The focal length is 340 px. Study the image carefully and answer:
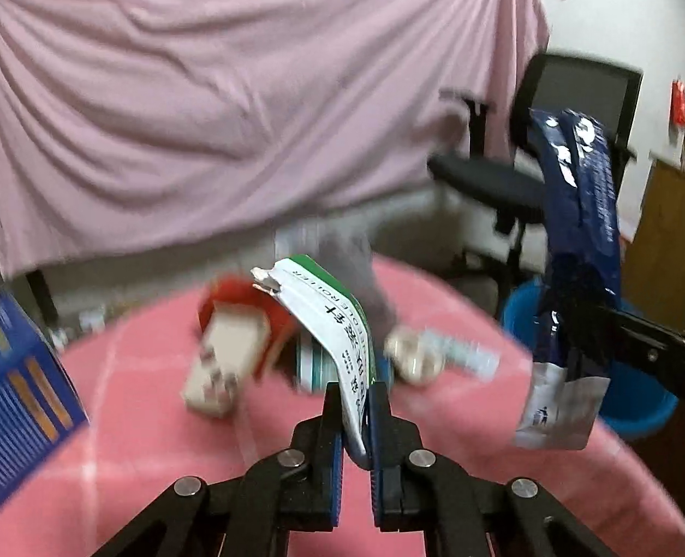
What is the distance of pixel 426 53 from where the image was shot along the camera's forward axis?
0.919 m

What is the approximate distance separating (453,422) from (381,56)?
1.069 meters

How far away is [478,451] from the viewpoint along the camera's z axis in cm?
16.5

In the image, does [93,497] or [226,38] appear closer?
[93,497]

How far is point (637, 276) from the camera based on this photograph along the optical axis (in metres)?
0.608

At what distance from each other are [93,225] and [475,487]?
3.702ft

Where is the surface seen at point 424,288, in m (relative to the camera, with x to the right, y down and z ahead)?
(0.090, 0.010, 0.358)

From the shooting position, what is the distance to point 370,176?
1.110 metres

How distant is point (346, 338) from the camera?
102mm

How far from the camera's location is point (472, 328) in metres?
0.288

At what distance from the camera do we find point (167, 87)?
29.26 inches

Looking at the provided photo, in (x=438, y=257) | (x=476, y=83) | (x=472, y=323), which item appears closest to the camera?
(x=472, y=323)

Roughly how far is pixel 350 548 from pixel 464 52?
51.96 inches

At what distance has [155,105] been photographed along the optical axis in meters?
0.752

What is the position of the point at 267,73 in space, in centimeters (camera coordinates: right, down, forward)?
(-21.8, -60.0, 82.7)

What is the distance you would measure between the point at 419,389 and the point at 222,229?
0.929 meters

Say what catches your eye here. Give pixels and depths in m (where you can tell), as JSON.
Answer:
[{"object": "black office chair", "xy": [541, 179]}, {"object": "pink table", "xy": [131, 485], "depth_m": 0.135}, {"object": "small pale packet", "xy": [470, 357], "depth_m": 0.235}]

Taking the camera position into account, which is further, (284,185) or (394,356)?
(284,185)
